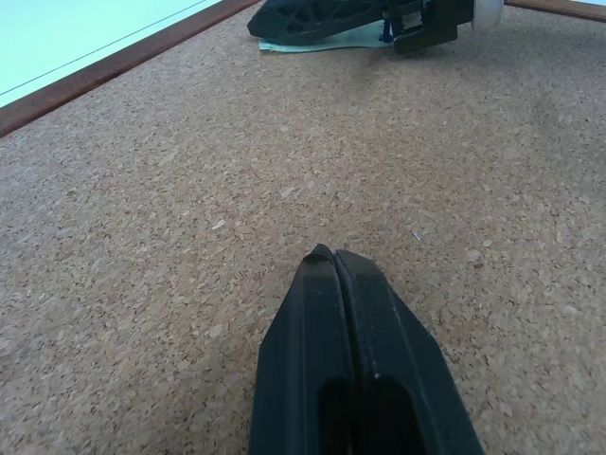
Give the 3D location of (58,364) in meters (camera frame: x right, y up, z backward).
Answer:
(-0.061, -0.034, -0.092)

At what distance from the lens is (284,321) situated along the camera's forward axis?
72mm

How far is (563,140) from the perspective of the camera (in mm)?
142

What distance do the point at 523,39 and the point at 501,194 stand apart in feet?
0.41

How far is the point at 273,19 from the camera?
19.2cm

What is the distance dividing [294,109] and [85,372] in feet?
0.40

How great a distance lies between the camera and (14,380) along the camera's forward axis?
0.297ft

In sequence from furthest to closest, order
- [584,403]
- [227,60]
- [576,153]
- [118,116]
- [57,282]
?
[227,60]
[118,116]
[576,153]
[57,282]
[584,403]

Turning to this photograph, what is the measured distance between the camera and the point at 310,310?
0.228 ft

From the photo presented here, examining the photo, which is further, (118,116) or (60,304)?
(118,116)

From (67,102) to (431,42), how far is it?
0.17 metres

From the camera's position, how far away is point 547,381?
0.284 ft

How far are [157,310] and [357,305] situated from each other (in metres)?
0.06

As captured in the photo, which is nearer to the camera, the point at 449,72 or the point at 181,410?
the point at 181,410

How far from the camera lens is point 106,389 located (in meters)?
0.09

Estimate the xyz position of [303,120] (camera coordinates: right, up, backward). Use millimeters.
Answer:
(0, 45, -154)

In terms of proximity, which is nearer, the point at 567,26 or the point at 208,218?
the point at 208,218

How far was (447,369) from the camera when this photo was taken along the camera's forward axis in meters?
0.06

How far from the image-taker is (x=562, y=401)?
8.4 centimetres

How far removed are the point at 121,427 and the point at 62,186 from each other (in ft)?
0.30

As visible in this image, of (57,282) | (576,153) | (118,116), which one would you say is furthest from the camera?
(118,116)

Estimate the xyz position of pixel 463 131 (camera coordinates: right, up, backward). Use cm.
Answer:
(6.3, 3.9, -14.7)

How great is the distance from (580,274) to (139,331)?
0.12 m
